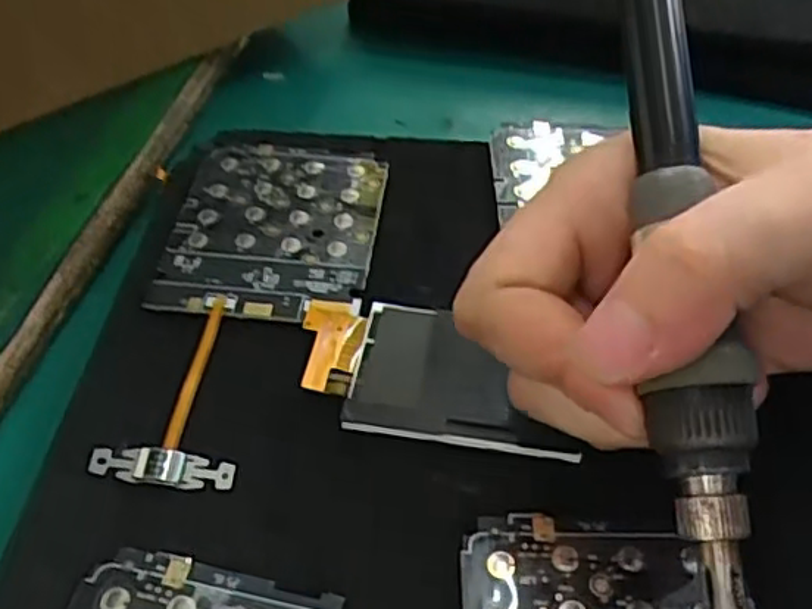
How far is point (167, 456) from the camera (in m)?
0.217
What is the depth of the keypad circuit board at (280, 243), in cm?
26.3
